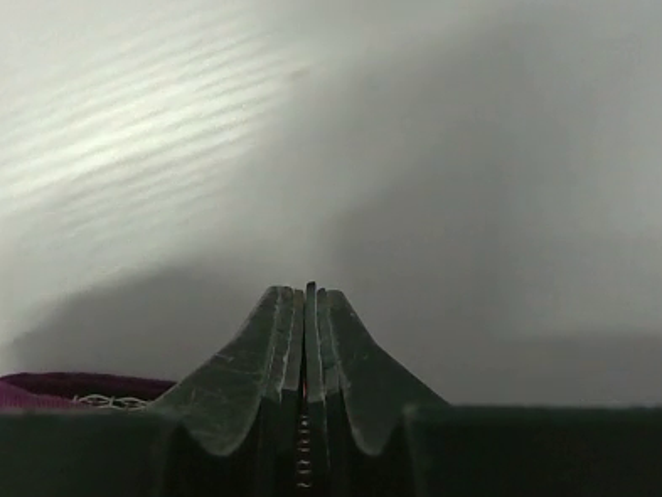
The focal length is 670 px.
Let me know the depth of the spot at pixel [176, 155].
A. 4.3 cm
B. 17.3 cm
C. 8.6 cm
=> B
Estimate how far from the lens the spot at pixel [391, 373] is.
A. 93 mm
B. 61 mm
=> A
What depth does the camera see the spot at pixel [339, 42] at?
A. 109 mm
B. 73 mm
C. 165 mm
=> C
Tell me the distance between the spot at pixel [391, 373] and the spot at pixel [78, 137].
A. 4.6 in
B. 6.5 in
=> A
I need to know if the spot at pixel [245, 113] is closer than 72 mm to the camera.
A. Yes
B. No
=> B
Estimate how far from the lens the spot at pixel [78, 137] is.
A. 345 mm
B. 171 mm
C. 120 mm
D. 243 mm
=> B
